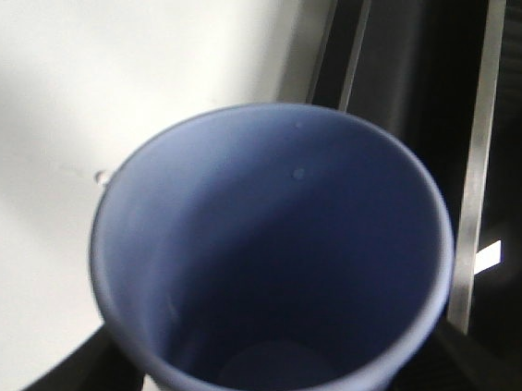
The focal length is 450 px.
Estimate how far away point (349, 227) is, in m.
0.142
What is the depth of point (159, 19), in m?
0.396
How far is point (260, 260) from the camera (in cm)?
16.4
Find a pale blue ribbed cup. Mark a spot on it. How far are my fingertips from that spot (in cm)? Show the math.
Where the fingertips would meet: pixel (275, 335), depth ≈ 11.7 cm
Pale blue ribbed cup: pixel (272, 250), depth ≈ 16.2 cm
Ahead = object depth - fingertip depth = 16.2 - 11.7 = 4.5 cm
Right of the fingertips ≈ -0.1 cm
Down from the fingertips ≈ -1.8 cm
Distance = √(ahead² + right² + down²) = √(4.5² + (-0.1)² + (-1.8)²) = 4.8 cm
